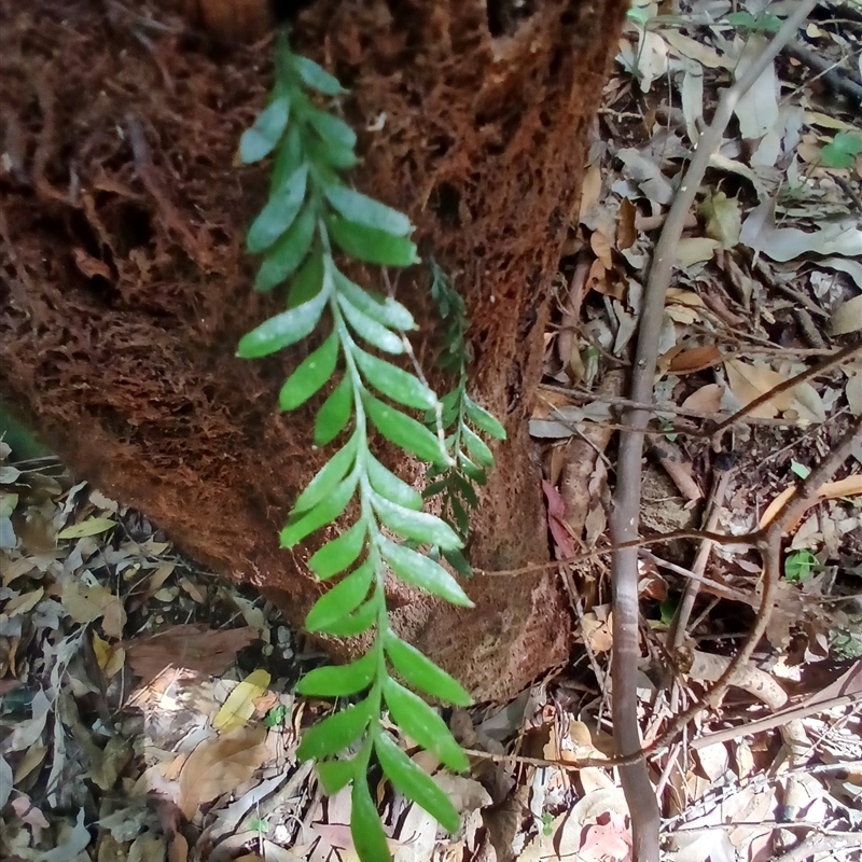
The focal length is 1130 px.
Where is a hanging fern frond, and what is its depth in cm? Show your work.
Position in the image: (458, 427)
Endpoints: (432, 259), (464, 575)
Apparent size = √((464 − 432)² + (575 − 259)²) = 318 px
Physical size ≈ 11.1 cm
Distance from the camera = focal length × physical size / apparent size = 1130 × 11.1 / 318 = 39.4 cm
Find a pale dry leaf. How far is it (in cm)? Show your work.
Position in the image: (759, 94)
Endpoints: (756, 33), (758, 137)
Apparent size = √((758 − 756)² + (137 − 33)²) = 104 px
Physical size ≈ 5.7 cm
Distance from the camera = focal length × physical size / apparent size = 1130 × 5.7 / 104 = 61.9 cm
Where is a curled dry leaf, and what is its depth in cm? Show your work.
Position in the image: (221, 767)
Endpoints: (178, 801), (265, 732)
Apparent size = √((265 − 178)² + (801 − 732)²) = 111 px
Physical size ≈ 5.6 cm
Distance from the camera = focal length × physical size / apparent size = 1130 × 5.6 / 111 = 57.0 cm
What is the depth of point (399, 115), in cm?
31.9
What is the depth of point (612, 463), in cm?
56.1
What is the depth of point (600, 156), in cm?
61.5
